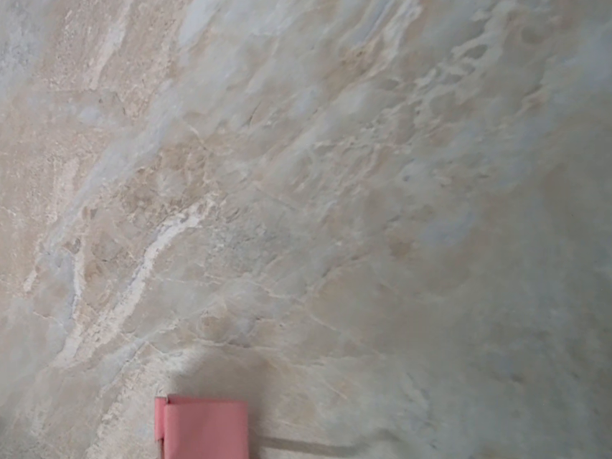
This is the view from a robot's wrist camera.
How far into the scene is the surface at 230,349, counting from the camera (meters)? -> Approximately 0.153 m.
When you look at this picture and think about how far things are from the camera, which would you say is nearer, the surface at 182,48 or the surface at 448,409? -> The surface at 448,409 is closest.
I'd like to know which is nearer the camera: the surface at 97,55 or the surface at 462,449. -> The surface at 462,449, it seems.
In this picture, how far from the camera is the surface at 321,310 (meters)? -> 0.145 m from the camera.
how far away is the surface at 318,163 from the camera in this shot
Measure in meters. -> Estimated at 0.154 m.
